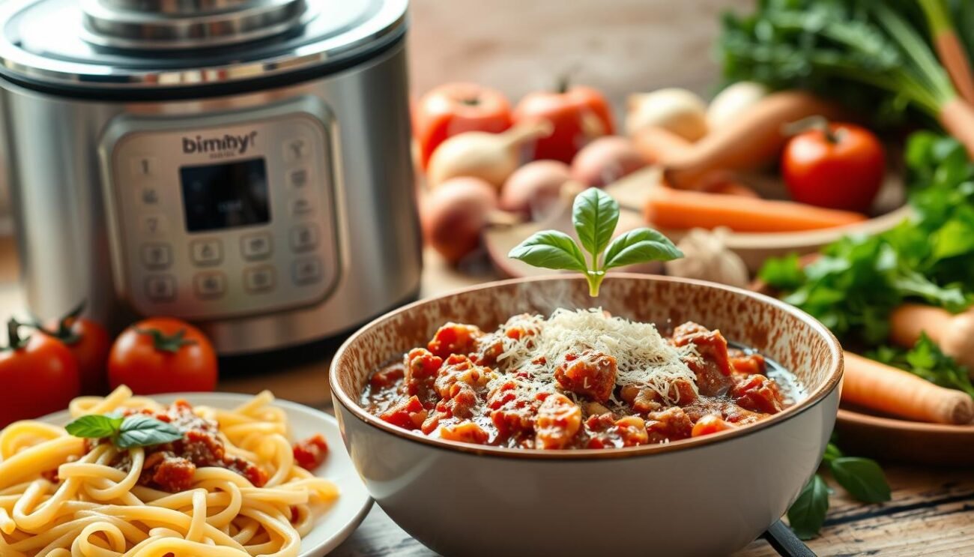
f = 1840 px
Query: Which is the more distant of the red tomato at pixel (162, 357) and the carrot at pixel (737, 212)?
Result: carrot
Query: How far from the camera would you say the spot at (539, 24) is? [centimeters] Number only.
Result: 142.0
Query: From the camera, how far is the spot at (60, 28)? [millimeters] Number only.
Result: 1003
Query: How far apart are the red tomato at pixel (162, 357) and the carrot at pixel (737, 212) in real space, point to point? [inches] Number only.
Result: 15.7
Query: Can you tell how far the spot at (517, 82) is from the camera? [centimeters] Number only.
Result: 145.7
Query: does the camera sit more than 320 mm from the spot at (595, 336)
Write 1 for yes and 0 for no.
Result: 1
